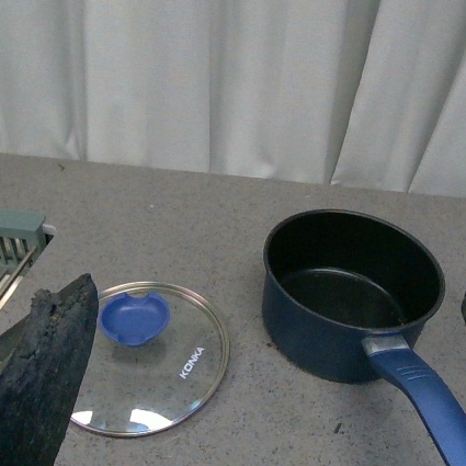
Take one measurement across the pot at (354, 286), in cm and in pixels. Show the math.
Actual size ≈ 13.6 cm
Edges: (361, 382), (438, 265)
Size in pixels = √((438 - 361)² + (382 - 265)²) = 140 px
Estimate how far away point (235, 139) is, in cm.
68.8
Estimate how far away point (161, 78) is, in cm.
63.1
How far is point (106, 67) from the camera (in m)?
0.637
